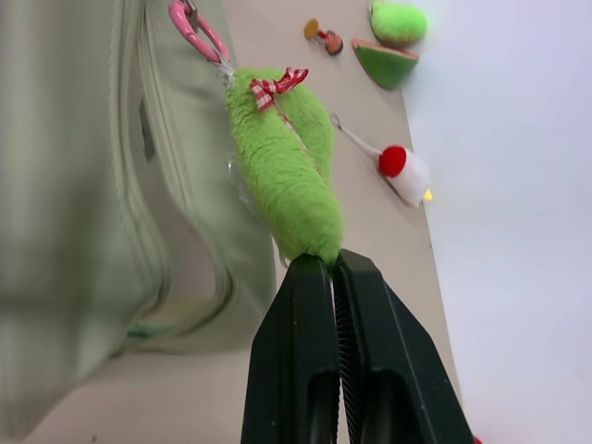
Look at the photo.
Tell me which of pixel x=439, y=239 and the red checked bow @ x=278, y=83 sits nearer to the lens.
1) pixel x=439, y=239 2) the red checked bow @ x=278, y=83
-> 2
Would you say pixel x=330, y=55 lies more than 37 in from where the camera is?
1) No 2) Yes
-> 1
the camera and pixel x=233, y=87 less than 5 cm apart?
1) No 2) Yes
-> 1
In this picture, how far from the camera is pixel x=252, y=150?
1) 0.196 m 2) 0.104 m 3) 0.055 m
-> 2
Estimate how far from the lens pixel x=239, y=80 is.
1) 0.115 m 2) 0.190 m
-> 1
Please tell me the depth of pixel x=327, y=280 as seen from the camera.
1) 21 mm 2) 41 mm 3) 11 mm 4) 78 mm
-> 4
